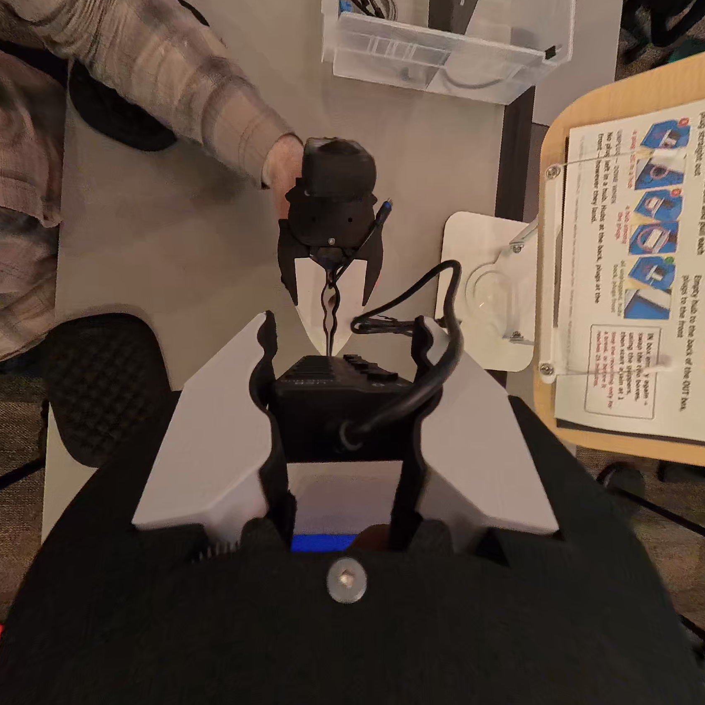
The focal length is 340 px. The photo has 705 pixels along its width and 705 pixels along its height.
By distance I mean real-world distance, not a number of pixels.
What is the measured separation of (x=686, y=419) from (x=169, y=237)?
0.573 meters

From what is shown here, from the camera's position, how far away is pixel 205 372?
3.80 inches

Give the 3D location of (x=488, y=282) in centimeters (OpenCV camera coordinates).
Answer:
(19.9, -10.4, 50.0)

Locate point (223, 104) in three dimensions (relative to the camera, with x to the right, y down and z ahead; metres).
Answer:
(-0.123, -0.234, 0.311)

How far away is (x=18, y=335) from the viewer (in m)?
0.443

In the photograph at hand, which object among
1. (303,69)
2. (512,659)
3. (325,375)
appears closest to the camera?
(512,659)

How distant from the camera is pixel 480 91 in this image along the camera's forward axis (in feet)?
1.558

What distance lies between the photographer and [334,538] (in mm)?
470

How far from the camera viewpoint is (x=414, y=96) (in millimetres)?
475

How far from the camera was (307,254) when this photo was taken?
0.287 m

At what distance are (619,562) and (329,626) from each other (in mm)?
49

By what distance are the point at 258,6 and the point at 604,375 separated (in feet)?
1.959

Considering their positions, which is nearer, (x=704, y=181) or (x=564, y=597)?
(x=564, y=597)

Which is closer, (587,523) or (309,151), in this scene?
(587,523)

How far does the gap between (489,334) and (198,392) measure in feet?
1.611

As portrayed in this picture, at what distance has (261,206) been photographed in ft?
1.455

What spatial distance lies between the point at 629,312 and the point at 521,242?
0.213m

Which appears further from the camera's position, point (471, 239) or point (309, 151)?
point (471, 239)

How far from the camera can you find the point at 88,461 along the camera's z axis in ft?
1.306

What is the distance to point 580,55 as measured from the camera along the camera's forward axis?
52.4 centimetres

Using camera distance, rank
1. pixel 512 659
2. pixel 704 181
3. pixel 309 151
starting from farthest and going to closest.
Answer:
pixel 704 181, pixel 309 151, pixel 512 659

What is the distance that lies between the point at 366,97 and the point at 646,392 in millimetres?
485

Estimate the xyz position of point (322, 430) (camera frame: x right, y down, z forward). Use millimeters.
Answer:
(-8, 21, 90)
